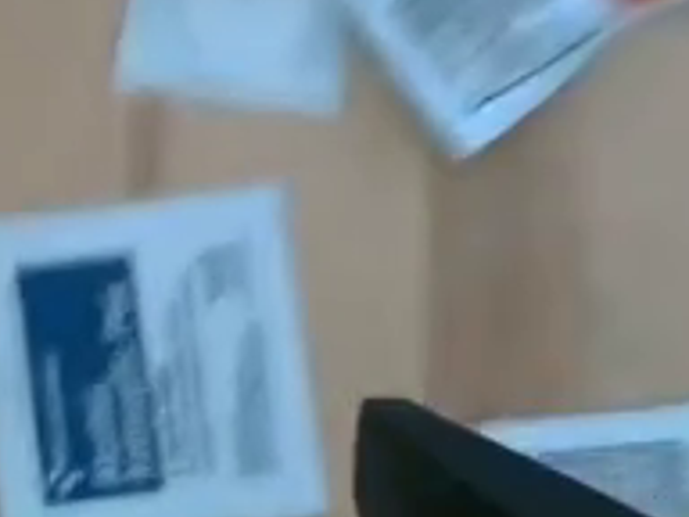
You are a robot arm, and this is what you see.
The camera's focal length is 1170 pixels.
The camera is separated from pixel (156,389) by 0.176 m.
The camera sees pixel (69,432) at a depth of 0.172 m.
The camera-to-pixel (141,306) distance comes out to 0.177 m.
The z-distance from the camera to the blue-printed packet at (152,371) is 0.176 m.
